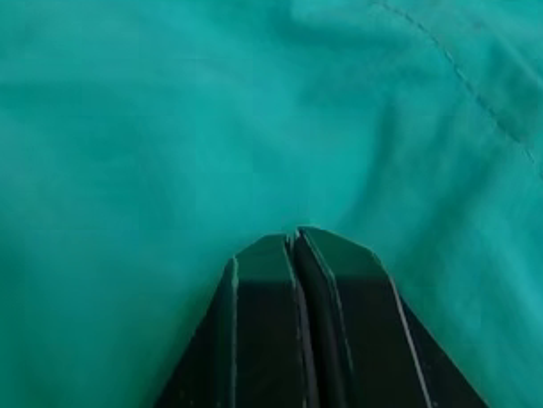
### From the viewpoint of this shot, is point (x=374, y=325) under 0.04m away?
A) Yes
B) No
B) No

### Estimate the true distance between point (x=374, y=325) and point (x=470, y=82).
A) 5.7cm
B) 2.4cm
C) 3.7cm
A) 5.7cm

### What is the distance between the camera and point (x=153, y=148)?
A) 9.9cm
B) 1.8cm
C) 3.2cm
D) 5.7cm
A) 9.9cm

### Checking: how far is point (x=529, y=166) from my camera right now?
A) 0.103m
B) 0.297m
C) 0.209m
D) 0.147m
A) 0.103m

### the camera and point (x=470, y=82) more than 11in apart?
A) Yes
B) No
B) No

